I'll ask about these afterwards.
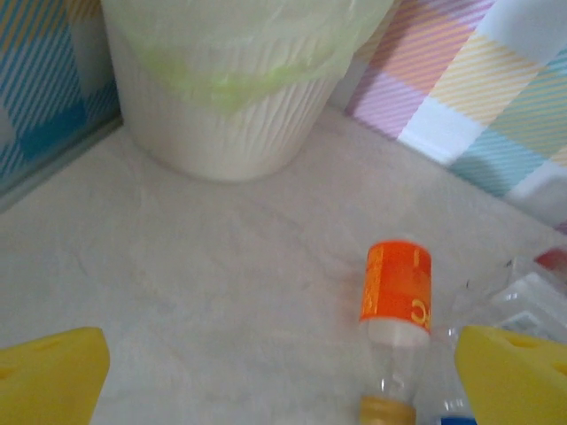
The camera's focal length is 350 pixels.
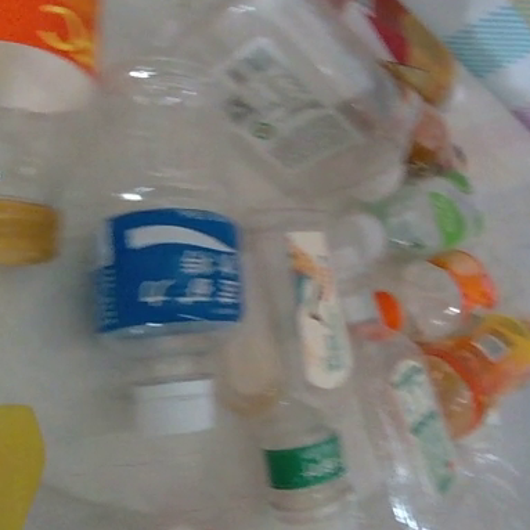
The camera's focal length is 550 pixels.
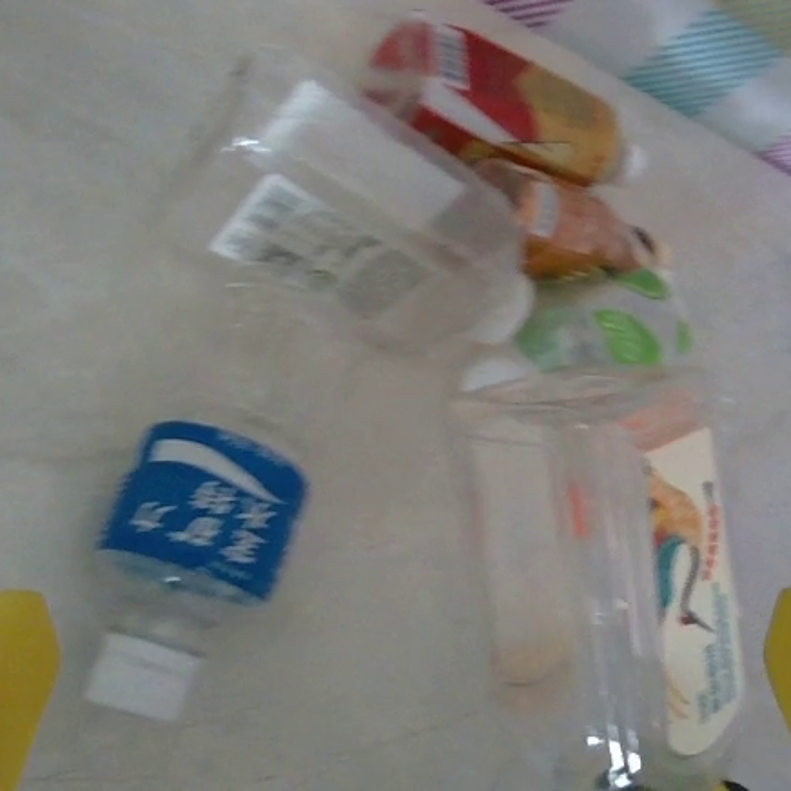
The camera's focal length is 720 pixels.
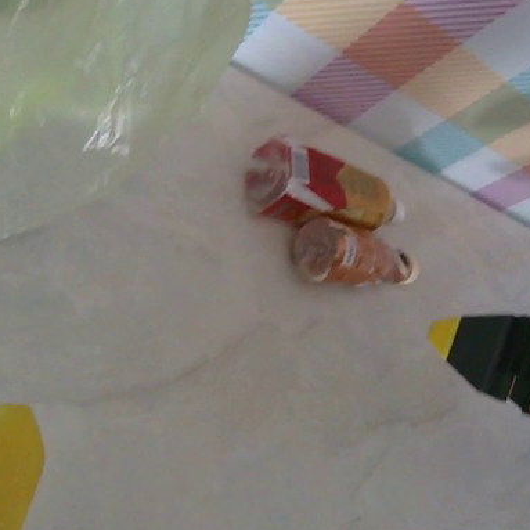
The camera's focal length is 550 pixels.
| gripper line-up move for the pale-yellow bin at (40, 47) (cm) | left: 7.0 and up: 5.3 |
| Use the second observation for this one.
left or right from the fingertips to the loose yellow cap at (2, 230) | left |
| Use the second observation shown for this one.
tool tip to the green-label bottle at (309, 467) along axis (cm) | 11.2 |
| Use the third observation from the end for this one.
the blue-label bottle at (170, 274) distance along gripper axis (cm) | 11.4 |
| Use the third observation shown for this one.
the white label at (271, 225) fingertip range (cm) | 22.0 |
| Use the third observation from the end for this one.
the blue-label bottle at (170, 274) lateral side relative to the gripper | left |
